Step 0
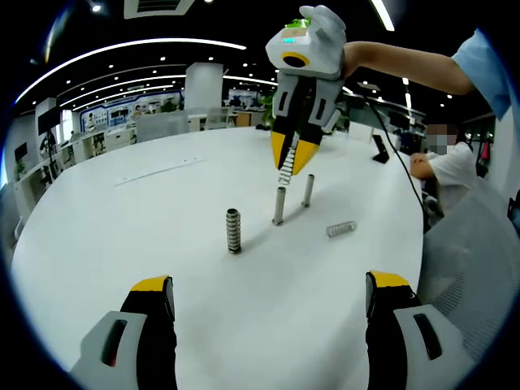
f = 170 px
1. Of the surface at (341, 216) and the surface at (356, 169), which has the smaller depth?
The surface at (341, 216).
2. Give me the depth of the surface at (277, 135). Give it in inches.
Roughly 8.3in.
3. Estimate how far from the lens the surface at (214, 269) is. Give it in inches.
Roughly 7.0in.
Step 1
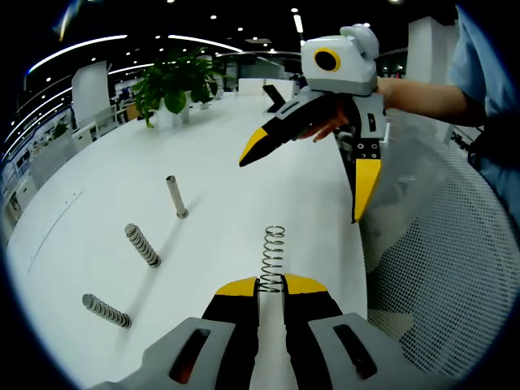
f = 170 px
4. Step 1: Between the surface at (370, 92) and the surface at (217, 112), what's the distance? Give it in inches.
Roughly 28.3in.
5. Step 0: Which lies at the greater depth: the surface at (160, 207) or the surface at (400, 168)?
The surface at (400, 168).
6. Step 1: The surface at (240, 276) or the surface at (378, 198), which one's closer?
The surface at (240, 276).
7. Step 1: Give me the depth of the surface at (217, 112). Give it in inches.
Roughly 27.7in.
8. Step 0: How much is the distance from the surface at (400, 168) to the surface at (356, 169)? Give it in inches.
Roughly 15.4in.
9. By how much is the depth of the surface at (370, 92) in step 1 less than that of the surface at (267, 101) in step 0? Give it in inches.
24.2in.
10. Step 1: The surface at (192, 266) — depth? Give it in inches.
Roughly 6.3in.
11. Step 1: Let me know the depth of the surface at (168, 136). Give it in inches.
Roughly 18.1in.
